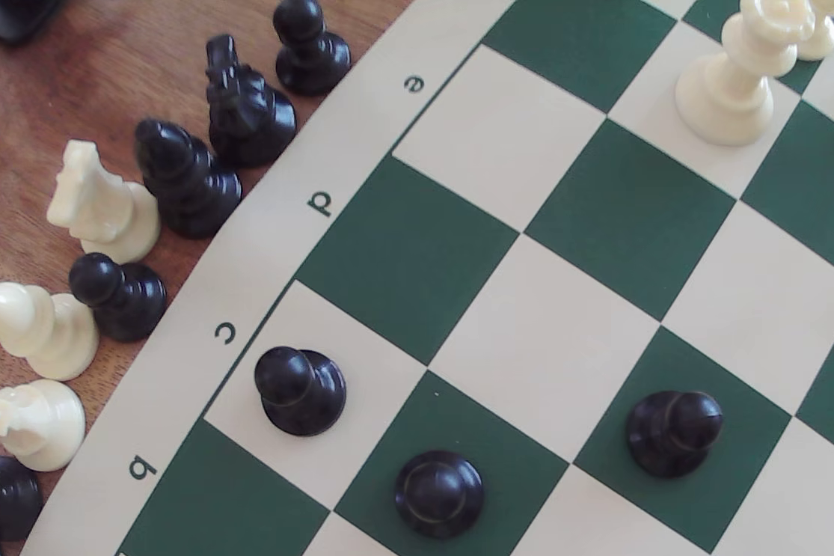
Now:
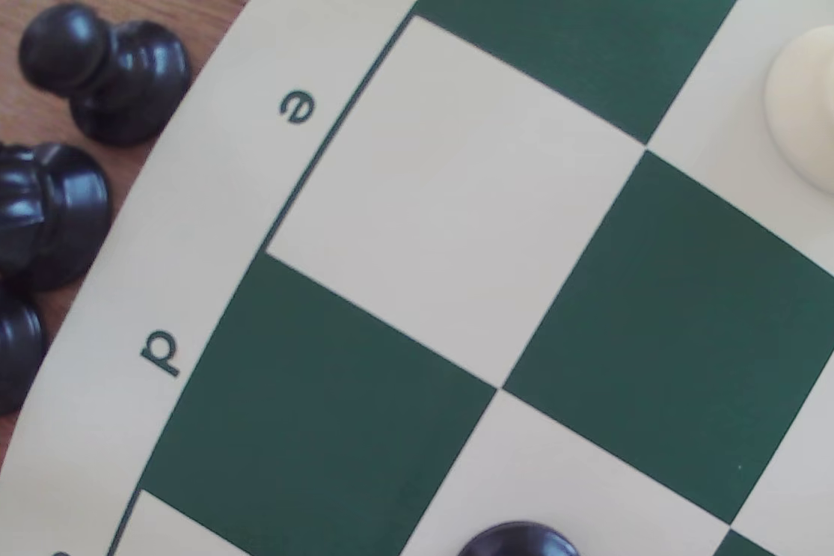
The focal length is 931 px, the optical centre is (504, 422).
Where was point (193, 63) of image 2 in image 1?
[353, 58]
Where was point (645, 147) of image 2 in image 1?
[606, 116]
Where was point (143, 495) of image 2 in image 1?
[293, 288]
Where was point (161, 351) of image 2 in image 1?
[320, 202]
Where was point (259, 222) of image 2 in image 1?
[388, 140]
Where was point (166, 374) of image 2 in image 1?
[322, 214]
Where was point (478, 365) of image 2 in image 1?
[508, 222]
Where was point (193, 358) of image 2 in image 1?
[340, 207]
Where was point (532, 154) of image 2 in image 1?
[543, 116]
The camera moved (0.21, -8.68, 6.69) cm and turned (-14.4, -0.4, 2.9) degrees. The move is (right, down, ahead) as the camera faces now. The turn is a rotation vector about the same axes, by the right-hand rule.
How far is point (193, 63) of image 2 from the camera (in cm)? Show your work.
In image 1: (353, 58)
Lens distortion: too large to triangulate
Depth by eye ≈ 11.3 cm
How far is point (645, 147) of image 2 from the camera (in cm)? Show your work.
In image 1: (606, 116)
Lens distortion: too large to triangulate
Depth by eye ≈ 11.5 cm
